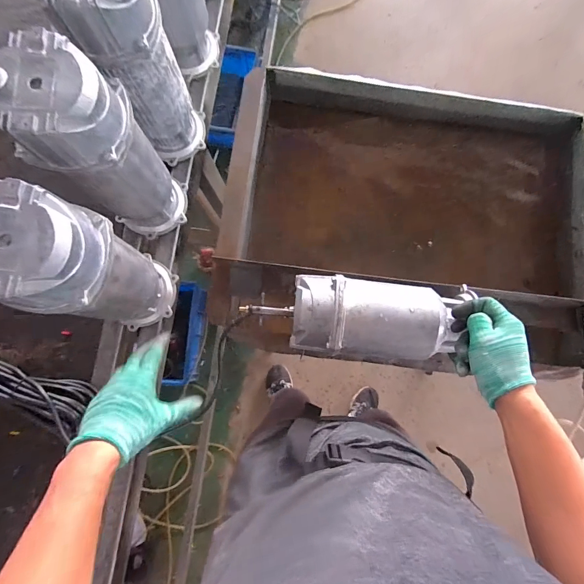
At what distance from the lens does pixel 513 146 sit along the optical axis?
74.7 centimetres

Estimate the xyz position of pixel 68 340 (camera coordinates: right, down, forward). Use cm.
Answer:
(-41.2, 9.5, 65.2)

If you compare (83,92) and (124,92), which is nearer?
(83,92)

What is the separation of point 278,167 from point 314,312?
45.2 cm

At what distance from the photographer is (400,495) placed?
0.995 ft

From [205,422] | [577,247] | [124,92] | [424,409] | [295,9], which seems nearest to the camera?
[124,92]

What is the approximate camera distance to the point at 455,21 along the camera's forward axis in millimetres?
1779

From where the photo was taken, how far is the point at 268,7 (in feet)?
5.079

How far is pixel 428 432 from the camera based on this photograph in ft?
4.336

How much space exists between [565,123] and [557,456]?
74.2cm

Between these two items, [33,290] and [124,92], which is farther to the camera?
[124,92]

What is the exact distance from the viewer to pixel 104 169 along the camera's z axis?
44.2cm

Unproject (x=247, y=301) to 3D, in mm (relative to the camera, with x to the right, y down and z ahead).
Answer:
(-80, 22, 637)

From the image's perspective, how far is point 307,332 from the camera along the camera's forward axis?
1.607ft

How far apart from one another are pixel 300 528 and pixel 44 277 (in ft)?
1.138

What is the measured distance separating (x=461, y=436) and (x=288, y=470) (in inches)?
45.90

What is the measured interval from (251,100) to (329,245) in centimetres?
35.6

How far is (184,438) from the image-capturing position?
1357 millimetres

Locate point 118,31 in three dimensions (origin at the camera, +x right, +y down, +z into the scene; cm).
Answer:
(-20.6, -31.5, 44.2)

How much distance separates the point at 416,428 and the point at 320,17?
6.683 feet

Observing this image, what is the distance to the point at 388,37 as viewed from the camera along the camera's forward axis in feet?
6.042

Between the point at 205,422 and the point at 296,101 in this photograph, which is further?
the point at 205,422

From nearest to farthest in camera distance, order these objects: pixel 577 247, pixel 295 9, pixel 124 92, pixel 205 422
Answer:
pixel 124 92 < pixel 577 247 < pixel 205 422 < pixel 295 9
